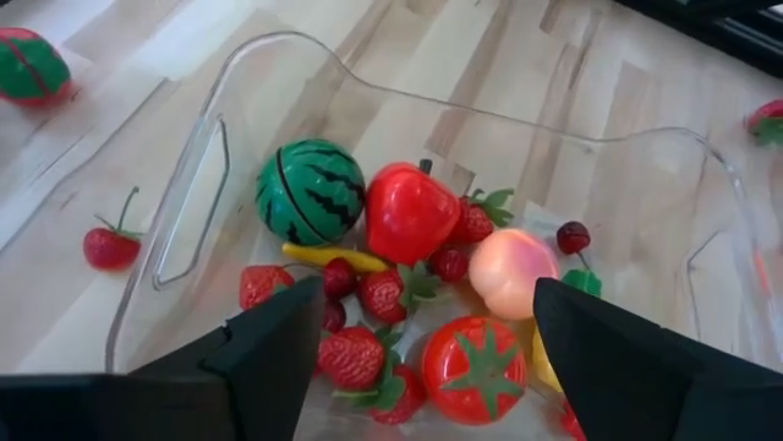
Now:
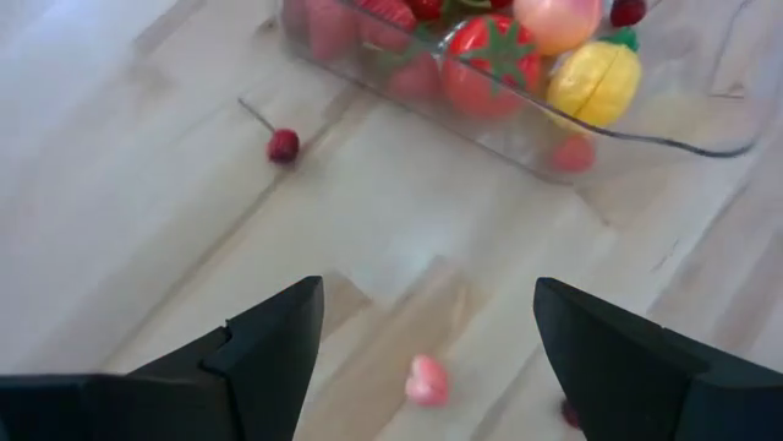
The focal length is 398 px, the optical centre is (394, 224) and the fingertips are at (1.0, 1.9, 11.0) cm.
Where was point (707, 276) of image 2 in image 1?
out of view
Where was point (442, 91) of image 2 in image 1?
[428, 403]
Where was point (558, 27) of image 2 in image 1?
[526, 305]
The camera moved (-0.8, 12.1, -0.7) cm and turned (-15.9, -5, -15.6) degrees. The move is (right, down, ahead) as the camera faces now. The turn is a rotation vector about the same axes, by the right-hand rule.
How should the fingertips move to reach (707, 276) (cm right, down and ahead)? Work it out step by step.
Match in image 1: out of view, so can't triangulate
Estimated depth ≈ 27.1 cm
Right of the camera ≈ 21.7 cm
Down from the camera ≈ 3.6 cm
From the fingertips = (right, down, depth) - fingertips = (21.7, 3.6, 27.1) - (1.0, 1.9, 11.0) = (20.7, 1.7, 16.1) cm
Between the fingers? no
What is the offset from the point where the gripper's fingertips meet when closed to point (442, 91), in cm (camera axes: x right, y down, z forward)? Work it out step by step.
Match in image 1: (428, 403)
Lens distortion: small
With the camera's turn undone = (428, 403) rotated by (15.9, 5, 15.6) degrees = (427, 291)
Parallax in y = 291 - 91 = 200 px
Pixels from centre = 291 - 224 = 67 px
Depth = (focal length · move down - pixels from centre · move ahead) / parallax = (398 · 12.1 - 67 · (-0.7)) / 200 = (4815.8 - (-46.9)) / 200 = 4862.7 / 200 = 24.3 cm
Right of the camera = (x - centre x) · depth / focal length = (442 - 394) · 24.3 / 398 = 2.9 cm
Down from the camera = (y - centre y) · depth / focal length = (91 - 224) · 24.3 / 398 = -8.1 cm
From the fingertips = (right, down, depth) - fingertips = (2.9, -8.1, 24.3) - (1.0, 1.9, 11.0) = (1.9, -10.0, 13.3) cm
Between the fingers? no
